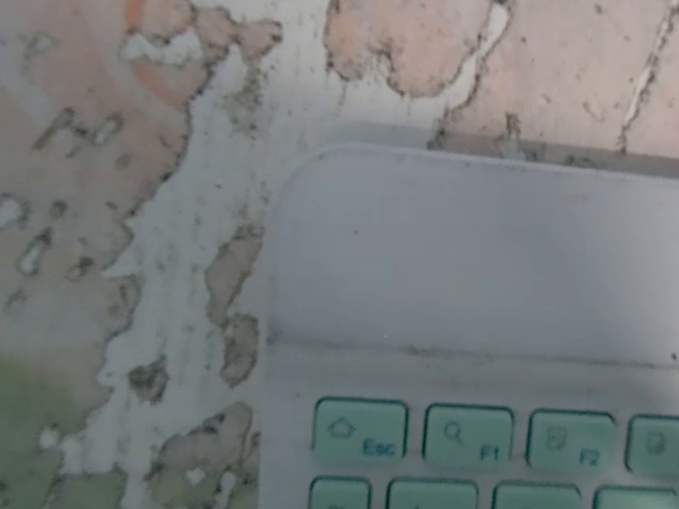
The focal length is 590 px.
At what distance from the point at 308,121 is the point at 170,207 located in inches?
0.92

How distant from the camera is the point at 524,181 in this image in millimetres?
86

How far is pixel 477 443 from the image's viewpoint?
9.0 cm

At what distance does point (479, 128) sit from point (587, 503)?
58mm

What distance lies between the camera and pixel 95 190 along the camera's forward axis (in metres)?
0.099

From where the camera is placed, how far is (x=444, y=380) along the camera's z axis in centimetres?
9.0

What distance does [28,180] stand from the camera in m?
0.100

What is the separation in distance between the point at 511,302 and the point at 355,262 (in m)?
0.024

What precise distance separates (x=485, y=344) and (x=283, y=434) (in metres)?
0.033

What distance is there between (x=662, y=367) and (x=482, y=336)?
0.029m

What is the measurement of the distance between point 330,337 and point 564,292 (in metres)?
0.036

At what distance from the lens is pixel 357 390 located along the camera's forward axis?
0.094m

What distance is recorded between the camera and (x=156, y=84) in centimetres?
9.5

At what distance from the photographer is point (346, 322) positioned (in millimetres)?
93

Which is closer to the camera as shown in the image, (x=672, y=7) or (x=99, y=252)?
(x=672, y=7)

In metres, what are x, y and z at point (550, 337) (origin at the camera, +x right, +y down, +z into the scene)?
(0.032, 0.012, 0.086)

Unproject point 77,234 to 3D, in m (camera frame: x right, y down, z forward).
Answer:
(-0.035, -0.003, 0.100)

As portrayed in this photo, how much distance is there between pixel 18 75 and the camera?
3.86 inches

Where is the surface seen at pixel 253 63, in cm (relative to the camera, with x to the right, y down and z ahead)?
(-1.1, -2.6, 9.2)
